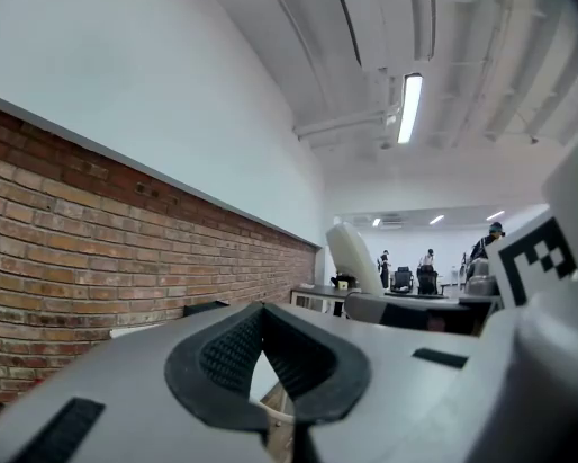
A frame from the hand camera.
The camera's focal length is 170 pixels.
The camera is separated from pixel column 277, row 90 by 6 feet.
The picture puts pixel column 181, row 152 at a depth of 2 feet.
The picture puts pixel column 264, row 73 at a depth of 5 feet.
